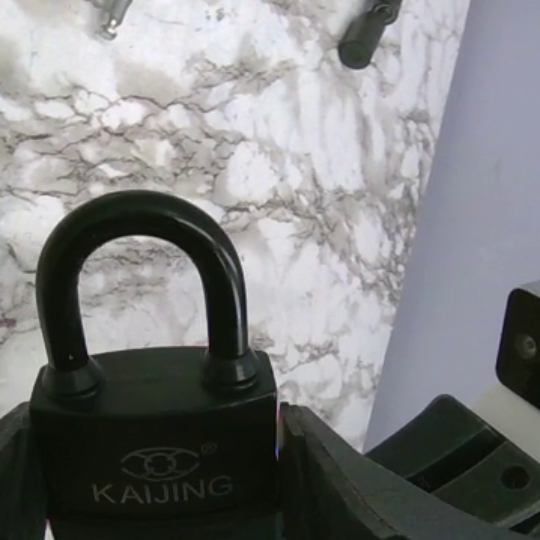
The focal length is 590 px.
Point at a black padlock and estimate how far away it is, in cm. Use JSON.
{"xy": [157, 435], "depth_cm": 12.1}
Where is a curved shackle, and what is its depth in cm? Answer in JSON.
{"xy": [167, 217], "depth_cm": 10.5}
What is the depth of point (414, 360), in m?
0.76
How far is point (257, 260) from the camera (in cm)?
47.3
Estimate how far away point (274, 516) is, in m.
0.14
